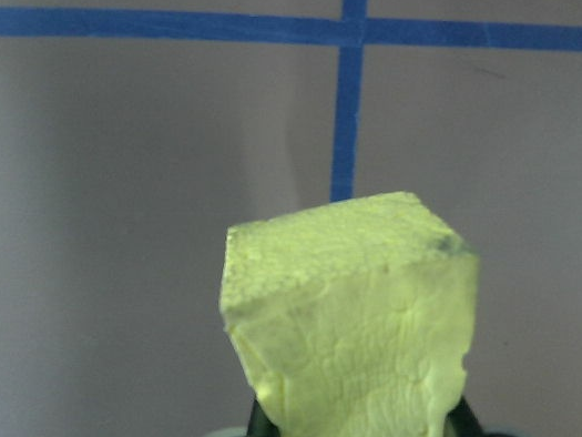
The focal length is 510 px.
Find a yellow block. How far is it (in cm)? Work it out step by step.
Location: (347, 296)
Opposite edges: (230, 337), (470, 337)
Apparent span = 470 - 230 = 240 px
Physical span: about 5.4 cm
Depth = focal length * physical span / apparent span = 510 * 5.4 / 240 = 11.5 cm
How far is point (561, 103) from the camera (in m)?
0.221
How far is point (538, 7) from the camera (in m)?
0.207
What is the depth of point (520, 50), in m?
0.212
